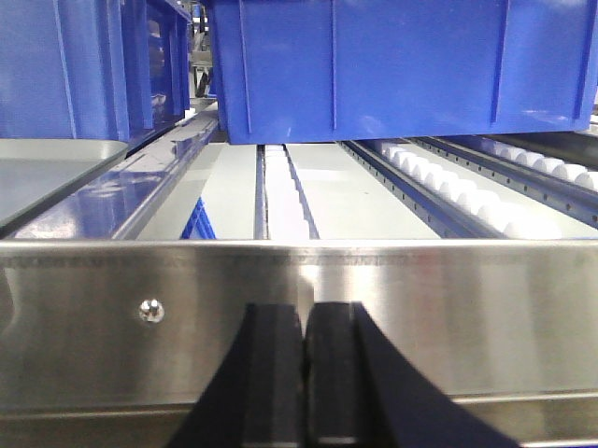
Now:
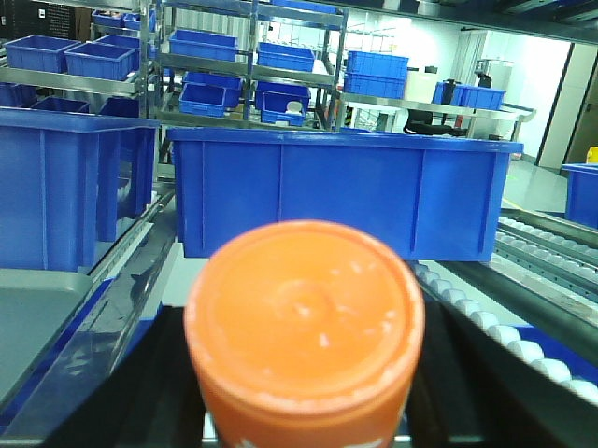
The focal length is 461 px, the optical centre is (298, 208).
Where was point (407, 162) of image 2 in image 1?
[487, 12]
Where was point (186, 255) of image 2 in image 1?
[231, 142]
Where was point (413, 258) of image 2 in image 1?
[493, 131]
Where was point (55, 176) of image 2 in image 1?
[72, 22]
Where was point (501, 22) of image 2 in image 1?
out of view
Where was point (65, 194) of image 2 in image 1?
[86, 44]
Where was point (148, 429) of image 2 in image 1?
on the gripper
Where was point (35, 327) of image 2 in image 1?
[63, 181]
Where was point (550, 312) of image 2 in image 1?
out of view
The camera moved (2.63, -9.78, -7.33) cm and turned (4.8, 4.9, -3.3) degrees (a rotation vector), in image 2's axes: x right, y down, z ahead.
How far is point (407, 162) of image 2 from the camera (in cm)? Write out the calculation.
Same point in image 1: (487, 12)
Lens distortion: small
Without the rotation = (487, 12) rotated by (-4.8, -4.9, 3.3) degrees = (447, 71)
Disparity in y = 71 - 162 = -91 px
Pixels from centre = 71 - 208 = -137 px
Depth = (focal length * move down - pixels from centre * move ahead) / disparity = (461 * (-9.78) - (-137) * (-7.33)) / (-91) = (-4508.58 - 1004.21) / (-91) = -5512.79 / (-91) = 60.6 cm
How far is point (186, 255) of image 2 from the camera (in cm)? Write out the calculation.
Same point in image 1: (231, 142)
Lens distortion: small
Without the rotation = (231, 142) rotated by (-4.8, -4.9, 3.3) degrees = (194, 175)
Disparity in y = 175 - 255 = -80 px
Pixels from centre = 175 - 208 = -33 px
Depth = (focal length * move down - pixels from centre * move ahead) / disparity = (461 * (-9.78) - (-33) * (-7.33)) / (-80) = (-4508.58 - 241.89) / (-80) = -4750.47 / (-80) = 59.4 cm
